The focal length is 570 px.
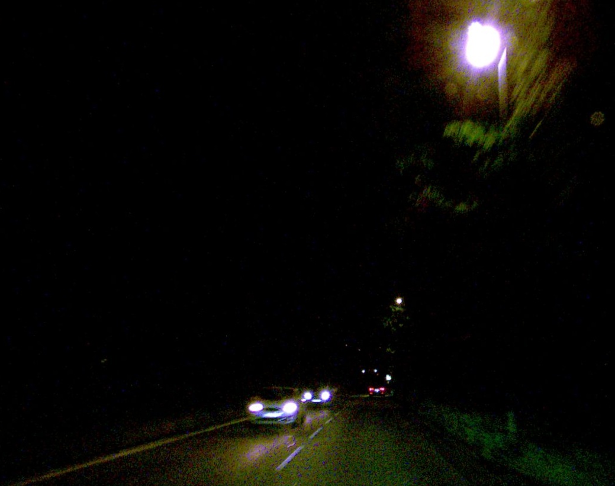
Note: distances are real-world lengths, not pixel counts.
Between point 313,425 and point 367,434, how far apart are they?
4706 millimetres

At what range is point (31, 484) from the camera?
890 cm

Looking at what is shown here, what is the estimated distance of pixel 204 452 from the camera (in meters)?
12.7

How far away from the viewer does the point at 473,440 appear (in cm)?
1156

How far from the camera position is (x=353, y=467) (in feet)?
32.7

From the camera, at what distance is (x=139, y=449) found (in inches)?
518

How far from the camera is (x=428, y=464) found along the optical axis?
9.95m

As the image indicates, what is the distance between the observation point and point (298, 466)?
1015 cm

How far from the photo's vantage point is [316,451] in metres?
12.4

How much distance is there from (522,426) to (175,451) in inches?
314

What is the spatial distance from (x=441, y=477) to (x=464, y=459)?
2329 millimetres

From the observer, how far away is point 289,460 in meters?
11.0

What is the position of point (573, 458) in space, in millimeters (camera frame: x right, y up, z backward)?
(3419, -2658, -6785)

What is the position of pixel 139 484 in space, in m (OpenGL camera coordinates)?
(-2.65, -3.66, -8.61)

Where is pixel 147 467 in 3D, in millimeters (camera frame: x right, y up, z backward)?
(-3025, -4067, -10334)

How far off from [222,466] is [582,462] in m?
6.57
